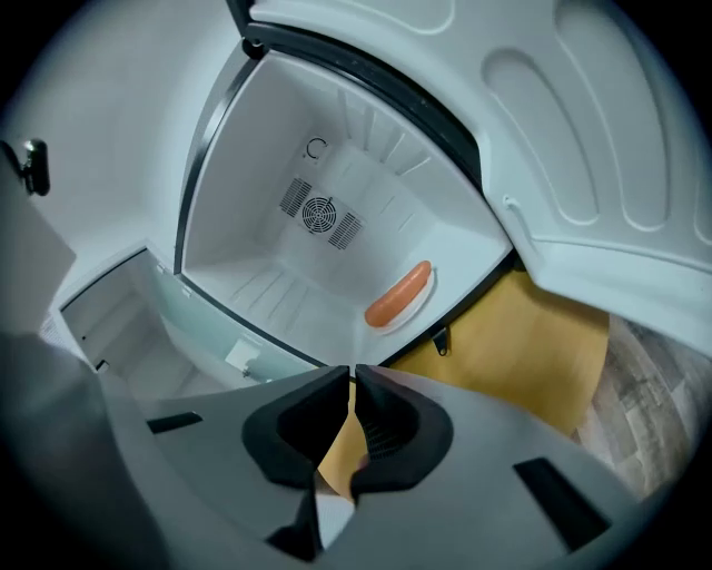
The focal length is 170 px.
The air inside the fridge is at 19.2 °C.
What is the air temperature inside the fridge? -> The air inside the fridge is at 19.2 °C.
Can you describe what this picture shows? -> A robot gripper is reaching toward a small open fridge with a sausage on a white plate inside, set on a yellowish wooden surface.
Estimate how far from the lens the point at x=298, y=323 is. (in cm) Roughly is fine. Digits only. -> 34
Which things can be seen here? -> Gripper, open fridge, sausage, plate, vent grille, wooden surface, floor
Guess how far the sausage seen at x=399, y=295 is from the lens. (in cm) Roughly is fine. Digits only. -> 31
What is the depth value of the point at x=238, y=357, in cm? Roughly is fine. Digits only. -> 132
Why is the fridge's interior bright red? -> It isn't red; the fridge's interior is white.
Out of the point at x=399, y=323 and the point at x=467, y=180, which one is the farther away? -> point at x=399, y=323
